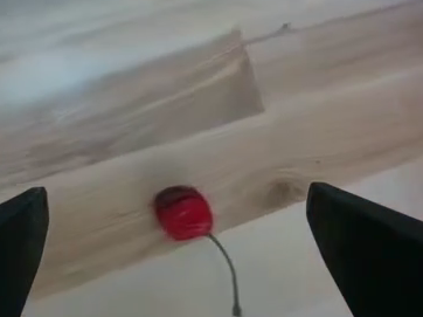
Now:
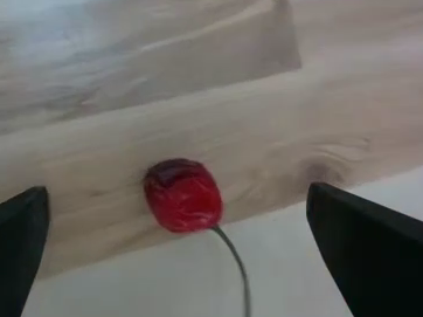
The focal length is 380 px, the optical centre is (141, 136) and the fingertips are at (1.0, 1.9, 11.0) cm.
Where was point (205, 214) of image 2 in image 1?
[201, 224]
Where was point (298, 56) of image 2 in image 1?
[261, 103]
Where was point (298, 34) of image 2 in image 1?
[260, 87]
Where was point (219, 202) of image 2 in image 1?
[210, 215]
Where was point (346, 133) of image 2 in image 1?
[301, 158]
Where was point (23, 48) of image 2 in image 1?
[60, 112]
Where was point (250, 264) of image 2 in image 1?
[236, 261]
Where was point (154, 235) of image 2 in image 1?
[163, 245]
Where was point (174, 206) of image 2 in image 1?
[177, 219]
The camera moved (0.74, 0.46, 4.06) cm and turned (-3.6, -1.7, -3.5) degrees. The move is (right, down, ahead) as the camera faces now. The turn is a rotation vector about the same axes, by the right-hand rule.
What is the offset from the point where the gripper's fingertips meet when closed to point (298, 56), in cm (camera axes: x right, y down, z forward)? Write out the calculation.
Same point in image 1: (261, 103)
Lens distortion: small
Corrected for the turn = (261, 103) rotated by (3.6, 1.7, 3.5) degrees = (277, 86)
Parallax in y = 86 - 56 = 30 px
Pixels from centre = 86 - 136 = -50 px
Depth = (focal length * move down - pixels from centre * move ahead) / parallax = (380 * 0.46 - (-50) * 4.06) / 30 = (174.8 - (-203)) / 30 = 377.8 / 30 = 12.6 cm
Right of the camera = (x - centre x) * depth / focal length = (298 - 141) * 12.6 / 380 = 5.2 cm
Down from the camera = (y - centre y) * depth / focal length = (56 - 136) * 12.6 / 380 = -2.7 cm
From the fingertips = (right, down, depth) - fingertips = (5.2, -2.7, 12.6) - (1.0, 1.9, 11.0) = (4.2, -4.6, 1.6) cm
Is that point where the fingertips would close? no
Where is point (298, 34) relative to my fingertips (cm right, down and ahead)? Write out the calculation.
Same point in image 1: (260, 87)
Lens distortion: small
Corrected for the turn = (260, 87) rotated by (3.6, 1.7, 3.5) degrees = (277, 70)
Parallax in y = 70 - 34 = 36 px
Pixels from centre = 70 - 136 = -66 px
Depth = (focal length * move down - pixels from centre * move ahead) / parallax = (380 * 0.46 - (-66) * 4.06) / 36 = (174.8 - (-267.96)) / 36 = 442.76 / 36 = 12.3 cm
Right of the camera = (x - centre x) * depth / focal length = (298 - 141) * 12.3 / 380 = 5.1 cm
Down from the camera = (y - centre y) * depth / focal length = (34 - 136) * 12.3 / 380 = -3.3 cm
From the fingertips = (right, down, depth) - fingertips = (5.1, -3.3, 12.3) - (1.0, 1.9, 11.0) = (4.1, -5.2, 1.3) cm
Is that point where the fingertips would close? no
